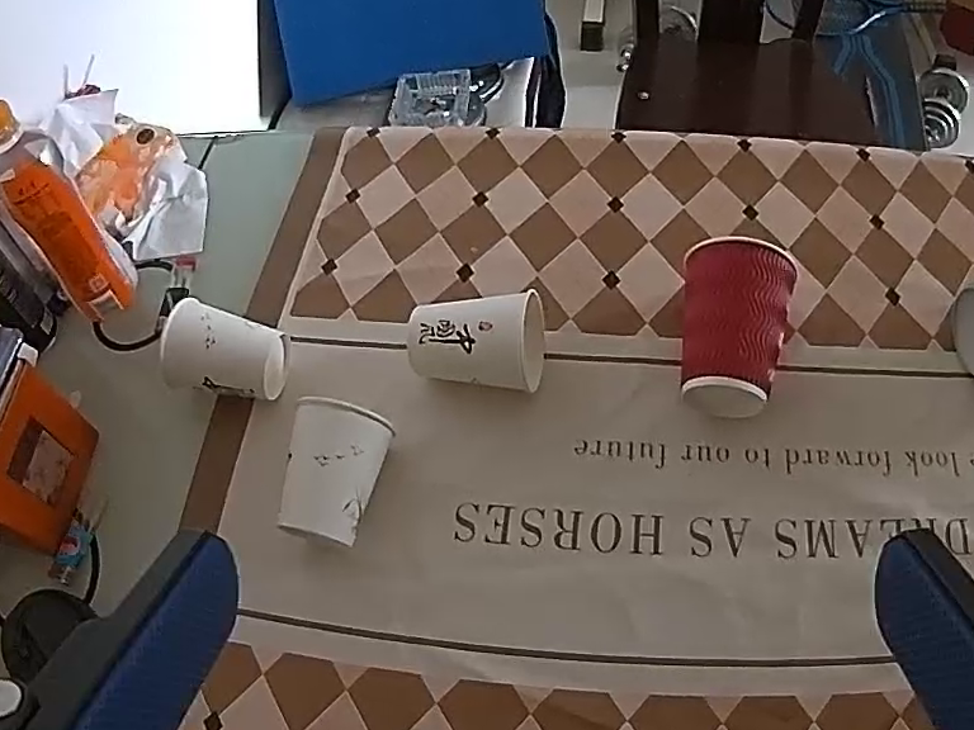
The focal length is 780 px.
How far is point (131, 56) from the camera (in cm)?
80.3
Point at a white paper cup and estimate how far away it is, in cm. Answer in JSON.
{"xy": [337, 440], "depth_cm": 49.3}
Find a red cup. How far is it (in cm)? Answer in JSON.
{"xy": [738, 279], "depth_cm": 53.9}
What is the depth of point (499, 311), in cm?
54.3
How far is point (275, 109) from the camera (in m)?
1.237
